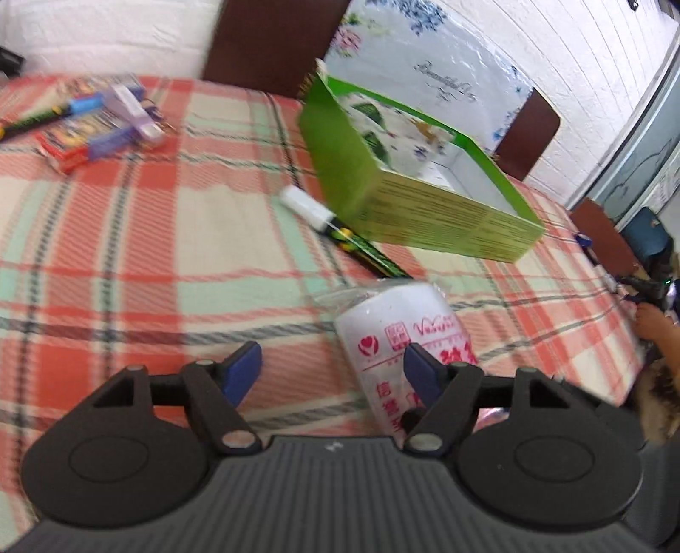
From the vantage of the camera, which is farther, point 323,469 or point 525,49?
point 525,49

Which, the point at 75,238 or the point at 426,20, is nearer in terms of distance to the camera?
the point at 75,238

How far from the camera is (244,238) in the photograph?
20.3 centimetres

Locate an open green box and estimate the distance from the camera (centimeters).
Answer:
[425,204], 24.0 centimeters

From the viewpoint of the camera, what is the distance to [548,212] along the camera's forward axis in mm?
691

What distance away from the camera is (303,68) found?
403 millimetres

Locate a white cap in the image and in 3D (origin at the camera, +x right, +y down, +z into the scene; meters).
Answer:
(310, 208), at (-0.016, -0.049, 0.235)

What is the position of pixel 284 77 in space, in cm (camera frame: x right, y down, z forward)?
(-7.0, -29.4, 40.7)

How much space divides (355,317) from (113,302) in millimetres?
130

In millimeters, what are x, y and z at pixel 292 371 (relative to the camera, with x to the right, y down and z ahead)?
(-21, 50, 159)

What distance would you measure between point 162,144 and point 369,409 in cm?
26.1

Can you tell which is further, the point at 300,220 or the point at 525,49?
the point at 525,49

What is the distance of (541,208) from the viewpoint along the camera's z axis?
673 millimetres

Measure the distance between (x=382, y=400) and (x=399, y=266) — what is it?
0.380 feet

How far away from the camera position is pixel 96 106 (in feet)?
0.678

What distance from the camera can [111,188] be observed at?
0.590ft

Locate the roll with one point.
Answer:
(395, 315)

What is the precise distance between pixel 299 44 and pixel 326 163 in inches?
9.88

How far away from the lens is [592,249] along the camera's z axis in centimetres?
73.9

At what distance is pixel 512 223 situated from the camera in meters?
0.295
